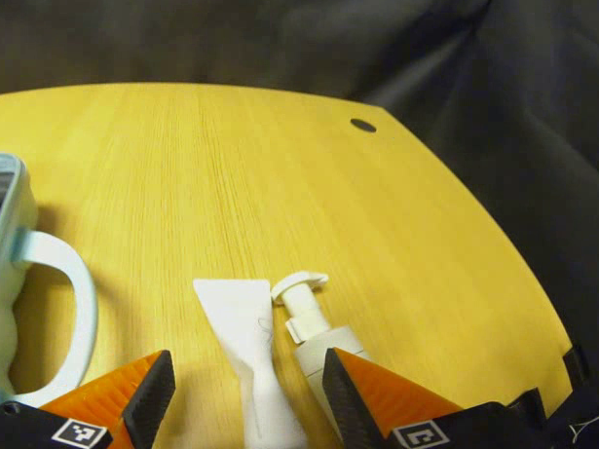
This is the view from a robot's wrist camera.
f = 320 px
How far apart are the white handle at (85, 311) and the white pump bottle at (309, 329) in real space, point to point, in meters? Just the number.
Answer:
0.136
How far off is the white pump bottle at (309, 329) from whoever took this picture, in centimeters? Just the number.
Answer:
19.2
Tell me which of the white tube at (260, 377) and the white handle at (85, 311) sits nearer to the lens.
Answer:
white handle
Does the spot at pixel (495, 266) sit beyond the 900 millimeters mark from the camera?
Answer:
no
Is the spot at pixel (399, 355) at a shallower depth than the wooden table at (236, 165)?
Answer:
yes
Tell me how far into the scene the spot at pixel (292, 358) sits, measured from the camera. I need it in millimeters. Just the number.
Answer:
198
